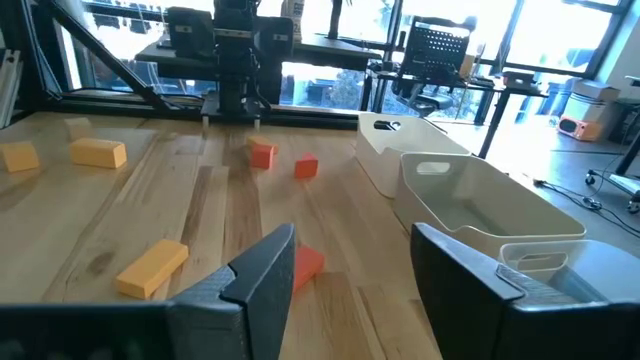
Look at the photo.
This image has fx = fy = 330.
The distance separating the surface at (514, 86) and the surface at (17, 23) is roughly 3.081 m.
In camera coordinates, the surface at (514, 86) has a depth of 2.721 m.
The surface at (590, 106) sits 4.331 m from the camera.
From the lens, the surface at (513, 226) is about 0.416 m away.
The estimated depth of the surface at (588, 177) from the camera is 3.194 m.
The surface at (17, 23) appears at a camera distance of 0.545 m.
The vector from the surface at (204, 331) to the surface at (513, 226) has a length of 0.455 m.
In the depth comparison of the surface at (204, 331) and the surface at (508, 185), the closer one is the surface at (204, 331).
